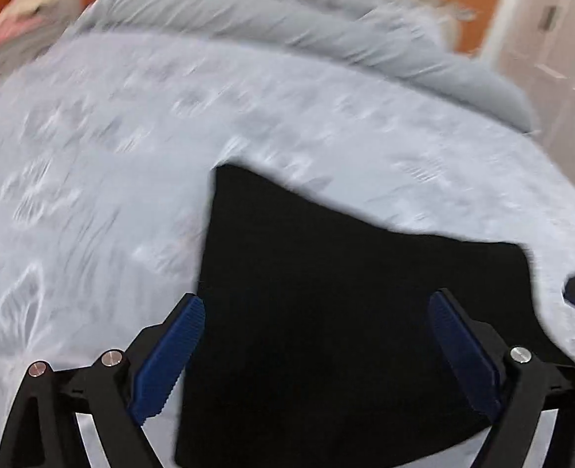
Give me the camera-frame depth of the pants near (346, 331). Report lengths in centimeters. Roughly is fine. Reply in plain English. In camera coordinates, the pants near (346, 331) has a depth of 22 cm.
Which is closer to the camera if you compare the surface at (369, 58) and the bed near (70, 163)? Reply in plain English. Between the surface at (369, 58) and the bed near (70, 163), the one closer to the camera is the bed near (70, 163).
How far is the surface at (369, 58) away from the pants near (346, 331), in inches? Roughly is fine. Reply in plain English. Measured in 3D, the distance from the surface at (369, 58) to the pants near (346, 331) is 35 in.
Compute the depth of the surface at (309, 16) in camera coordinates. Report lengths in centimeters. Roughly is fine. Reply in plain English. The surface at (309, 16) appears at a camera distance of 80 cm.
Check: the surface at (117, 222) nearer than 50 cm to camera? yes
